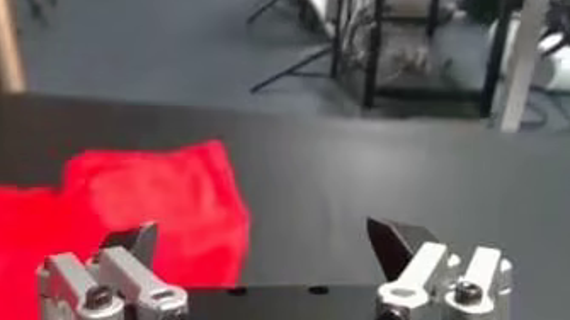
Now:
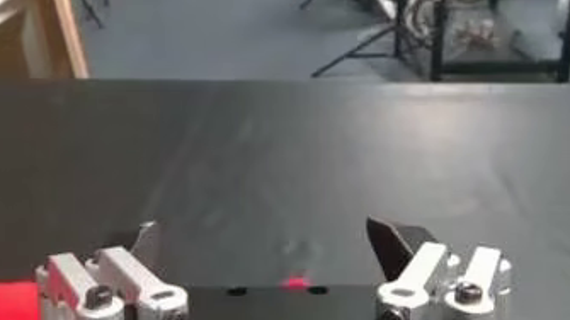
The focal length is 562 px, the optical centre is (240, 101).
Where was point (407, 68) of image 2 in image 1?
[342, 90]
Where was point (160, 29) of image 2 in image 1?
[106, 33]
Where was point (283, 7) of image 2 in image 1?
[230, 20]
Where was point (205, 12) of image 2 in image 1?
[152, 19]
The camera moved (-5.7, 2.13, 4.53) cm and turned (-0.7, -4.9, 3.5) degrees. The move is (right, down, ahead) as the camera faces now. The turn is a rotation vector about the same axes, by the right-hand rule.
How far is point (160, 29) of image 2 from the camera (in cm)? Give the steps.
Same point in image 1: (106, 33)
Lens distortion: small
With the camera's turn undone = (106, 33) rotated by (0.7, 4.9, -3.5) degrees = (152, 34)
Shift in x = 152 - 160 = -8 px, too small to triangulate
Depth by eye: about 331.2 cm
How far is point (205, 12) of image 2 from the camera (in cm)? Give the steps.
Same point in image 1: (152, 19)
Lens distortion: small
With the camera's turn undone = (152, 19) rotated by (0.7, 4.9, -3.5) degrees = (196, 17)
Shift in x = 196 - 205 = -9 px, too small to triangulate
Depth by eye: about 350.2 cm
